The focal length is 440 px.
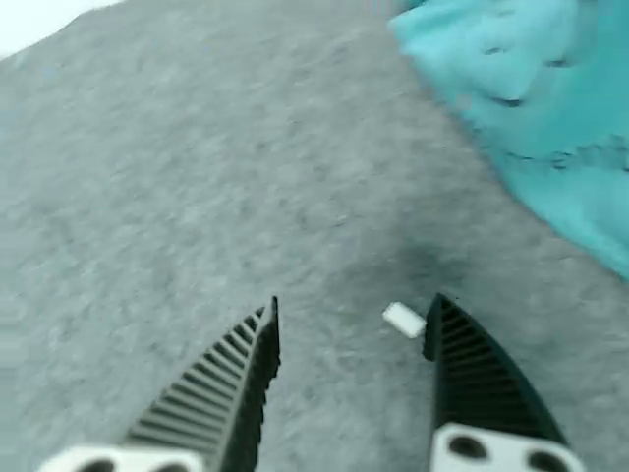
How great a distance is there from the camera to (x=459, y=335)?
0.355 ft

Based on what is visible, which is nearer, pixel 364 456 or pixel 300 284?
pixel 364 456

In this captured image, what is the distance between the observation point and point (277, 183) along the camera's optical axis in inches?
11.60

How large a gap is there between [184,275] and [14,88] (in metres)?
0.252

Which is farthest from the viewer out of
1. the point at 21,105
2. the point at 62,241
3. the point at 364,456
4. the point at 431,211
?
the point at 21,105

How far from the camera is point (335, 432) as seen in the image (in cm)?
23.4

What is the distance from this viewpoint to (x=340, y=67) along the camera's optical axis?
32.1cm

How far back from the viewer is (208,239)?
0.290 meters

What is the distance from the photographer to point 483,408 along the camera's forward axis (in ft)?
0.274

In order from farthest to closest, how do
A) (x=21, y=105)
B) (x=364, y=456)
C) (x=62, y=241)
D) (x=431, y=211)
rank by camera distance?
1. (x=21, y=105)
2. (x=62, y=241)
3. (x=431, y=211)
4. (x=364, y=456)

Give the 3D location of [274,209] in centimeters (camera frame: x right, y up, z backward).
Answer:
(-2.4, 1.8, -28.8)

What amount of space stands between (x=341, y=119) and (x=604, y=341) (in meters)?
0.201

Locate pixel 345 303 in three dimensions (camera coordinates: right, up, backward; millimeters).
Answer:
(20, -39, -257)

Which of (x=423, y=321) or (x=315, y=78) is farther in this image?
(x=315, y=78)

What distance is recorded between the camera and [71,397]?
0.890 feet

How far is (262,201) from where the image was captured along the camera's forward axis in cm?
29.2

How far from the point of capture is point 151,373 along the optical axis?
0.874 ft

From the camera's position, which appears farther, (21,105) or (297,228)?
(21,105)

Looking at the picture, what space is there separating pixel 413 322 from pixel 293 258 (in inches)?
3.22

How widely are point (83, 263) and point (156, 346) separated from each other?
0.278 ft

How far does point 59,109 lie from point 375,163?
26.4 cm

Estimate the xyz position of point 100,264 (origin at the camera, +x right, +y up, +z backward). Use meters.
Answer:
(-0.142, -0.018, -0.301)

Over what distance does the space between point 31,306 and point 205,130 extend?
0.553 feet
